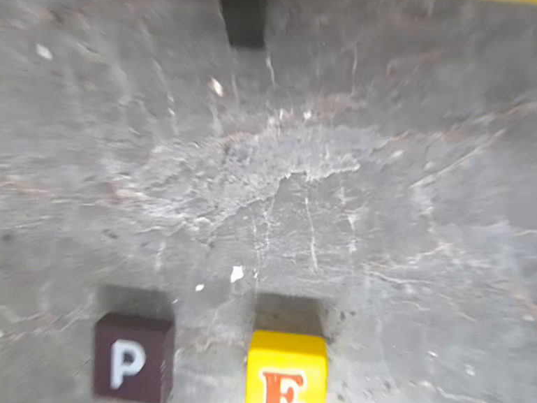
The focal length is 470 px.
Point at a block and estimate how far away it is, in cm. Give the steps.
Location: (288, 358)
Edge pixels: (247, 381), (326, 386)
Size in pixels = sqrt((326 - 247)**2 + (386 - 381)**2) = 79 px
Actual size ~ 2.9 cm
Distance = focal length * actual size / size in pixels = 470 * 2.9 / 79 = 17.3 cm
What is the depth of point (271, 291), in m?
0.189
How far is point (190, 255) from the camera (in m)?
0.192
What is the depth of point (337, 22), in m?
0.173
